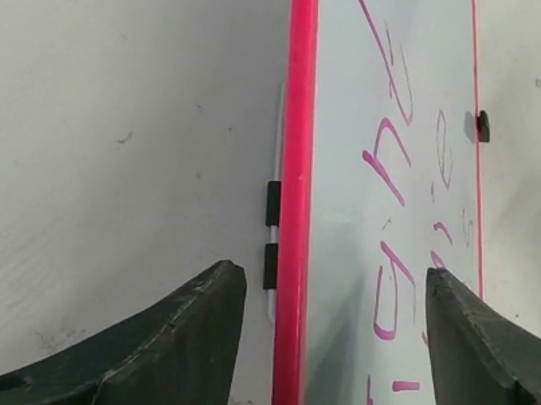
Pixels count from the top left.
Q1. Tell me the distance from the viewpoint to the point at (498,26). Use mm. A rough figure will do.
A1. 494

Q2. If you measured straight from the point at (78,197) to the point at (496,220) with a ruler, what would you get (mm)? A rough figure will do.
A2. 310

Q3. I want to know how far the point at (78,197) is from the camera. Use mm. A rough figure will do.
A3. 289

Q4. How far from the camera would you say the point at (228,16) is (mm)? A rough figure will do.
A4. 351

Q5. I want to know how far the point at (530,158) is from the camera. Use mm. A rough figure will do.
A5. 483

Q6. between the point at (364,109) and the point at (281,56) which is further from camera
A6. point at (281,56)

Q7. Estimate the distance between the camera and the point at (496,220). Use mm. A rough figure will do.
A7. 442

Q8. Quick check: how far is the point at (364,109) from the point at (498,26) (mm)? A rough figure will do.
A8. 397

